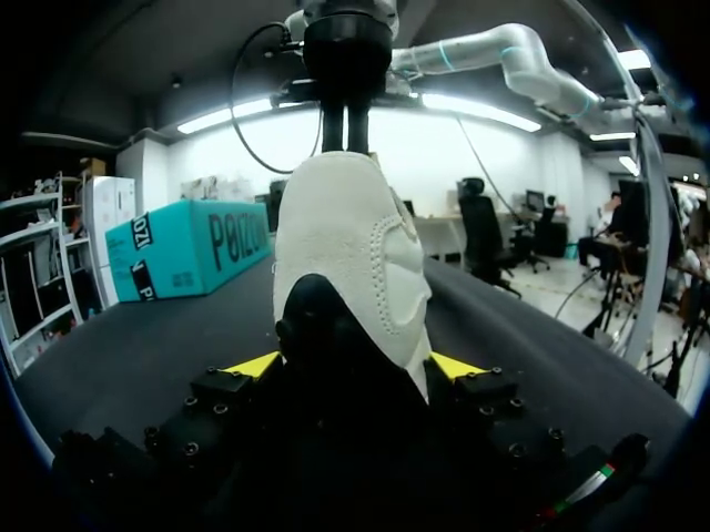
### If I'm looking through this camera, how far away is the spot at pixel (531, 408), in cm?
8 centimetres

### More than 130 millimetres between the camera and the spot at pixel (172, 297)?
yes

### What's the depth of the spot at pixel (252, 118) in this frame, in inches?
104 inches

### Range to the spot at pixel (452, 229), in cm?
308 centimetres

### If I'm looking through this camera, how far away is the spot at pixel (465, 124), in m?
2.97 metres

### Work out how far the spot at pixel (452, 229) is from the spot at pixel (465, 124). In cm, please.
187 centimetres

